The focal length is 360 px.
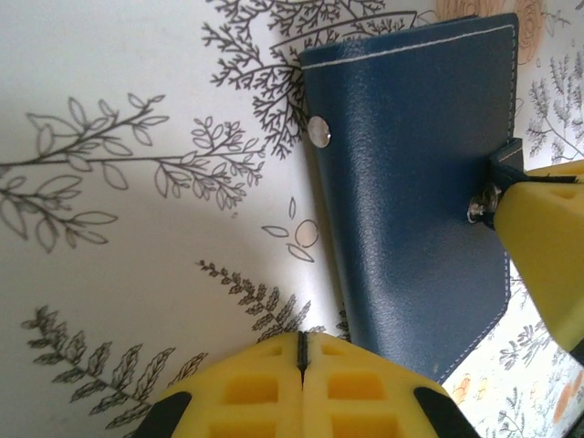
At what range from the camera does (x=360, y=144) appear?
0.251ft

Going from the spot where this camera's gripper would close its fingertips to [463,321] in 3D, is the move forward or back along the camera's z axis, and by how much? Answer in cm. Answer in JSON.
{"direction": "forward", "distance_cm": 2.6}

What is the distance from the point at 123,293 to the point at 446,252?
0.281ft

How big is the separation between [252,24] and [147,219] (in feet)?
0.141

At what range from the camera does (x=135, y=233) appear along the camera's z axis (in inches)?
2.52

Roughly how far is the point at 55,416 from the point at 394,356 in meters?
0.081

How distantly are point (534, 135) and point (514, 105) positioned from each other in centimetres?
6.5

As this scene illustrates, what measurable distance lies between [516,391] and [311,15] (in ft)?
0.830

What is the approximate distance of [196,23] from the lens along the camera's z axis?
0.207 ft

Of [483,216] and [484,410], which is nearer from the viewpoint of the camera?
[483,216]

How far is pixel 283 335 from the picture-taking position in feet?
0.288

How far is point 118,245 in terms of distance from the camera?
0.063m

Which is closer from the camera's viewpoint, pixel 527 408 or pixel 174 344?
pixel 174 344

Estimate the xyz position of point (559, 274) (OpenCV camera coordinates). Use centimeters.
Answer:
(6.1, 1.3, 8.1)

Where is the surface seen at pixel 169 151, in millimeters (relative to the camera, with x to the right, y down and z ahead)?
(-23, -13, 65)

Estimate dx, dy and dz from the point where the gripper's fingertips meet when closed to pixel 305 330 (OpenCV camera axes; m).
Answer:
(0.001, -0.004, 0.002)

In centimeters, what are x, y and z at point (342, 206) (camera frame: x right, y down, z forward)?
(1.1, -0.3, 8.1)

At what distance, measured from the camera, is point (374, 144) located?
0.078 meters

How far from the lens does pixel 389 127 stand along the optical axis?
80 millimetres

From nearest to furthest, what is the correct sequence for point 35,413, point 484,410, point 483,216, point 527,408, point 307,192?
point 35,413 → point 307,192 → point 483,216 → point 484,410 → point 527,408

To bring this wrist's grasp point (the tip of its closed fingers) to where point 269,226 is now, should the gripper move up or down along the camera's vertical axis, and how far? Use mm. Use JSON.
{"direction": "up", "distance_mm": 33}

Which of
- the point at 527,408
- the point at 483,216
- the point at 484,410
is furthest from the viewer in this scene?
the point at 527,408

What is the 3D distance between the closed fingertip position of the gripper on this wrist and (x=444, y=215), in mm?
54

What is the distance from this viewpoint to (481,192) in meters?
0.108

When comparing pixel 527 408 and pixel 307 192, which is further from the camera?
pixel 527 408

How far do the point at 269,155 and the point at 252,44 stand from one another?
2.2 centimetres

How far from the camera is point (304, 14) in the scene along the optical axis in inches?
2.99
